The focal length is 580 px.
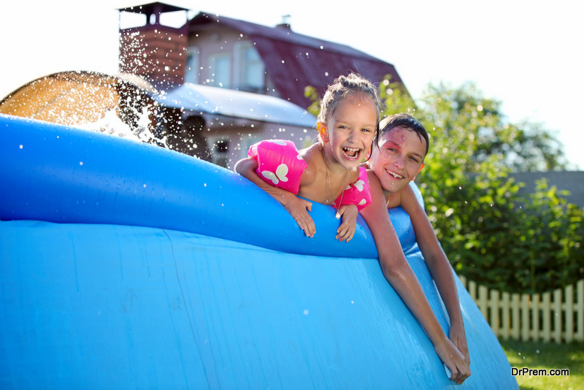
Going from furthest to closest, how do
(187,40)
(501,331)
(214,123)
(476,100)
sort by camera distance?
(476,100), (187,40), (214,123), (501,331)

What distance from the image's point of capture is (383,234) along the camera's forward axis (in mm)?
2205

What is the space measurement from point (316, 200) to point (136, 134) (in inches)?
60.5

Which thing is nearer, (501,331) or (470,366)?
(470,366)

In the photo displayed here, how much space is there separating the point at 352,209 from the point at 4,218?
3.83ft

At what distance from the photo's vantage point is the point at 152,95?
4.75 metres

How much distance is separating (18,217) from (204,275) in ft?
1.55

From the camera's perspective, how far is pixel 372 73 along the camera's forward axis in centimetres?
1525

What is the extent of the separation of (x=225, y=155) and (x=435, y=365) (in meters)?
8.93

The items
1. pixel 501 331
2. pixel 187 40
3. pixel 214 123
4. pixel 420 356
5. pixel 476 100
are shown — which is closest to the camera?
pixel 420 356

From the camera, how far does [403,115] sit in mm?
2559

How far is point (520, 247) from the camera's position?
5680mm

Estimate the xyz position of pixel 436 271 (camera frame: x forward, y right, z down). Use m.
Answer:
(2.49, 0.62, 0.33)

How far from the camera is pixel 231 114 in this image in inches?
329

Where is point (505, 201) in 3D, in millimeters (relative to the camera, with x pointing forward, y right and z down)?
(5777, 2122, 62)

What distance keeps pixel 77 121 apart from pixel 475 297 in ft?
13.4

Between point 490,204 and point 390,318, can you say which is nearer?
point 390,318

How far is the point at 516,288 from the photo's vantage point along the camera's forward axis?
18.6 feet

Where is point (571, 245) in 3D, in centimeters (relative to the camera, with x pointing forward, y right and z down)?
(545, 262, 47)

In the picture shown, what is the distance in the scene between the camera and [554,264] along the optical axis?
5.62 meters

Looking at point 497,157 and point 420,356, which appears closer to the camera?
point 420,356

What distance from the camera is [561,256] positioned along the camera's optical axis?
18.0 ft

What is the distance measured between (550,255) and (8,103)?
15.9 ft
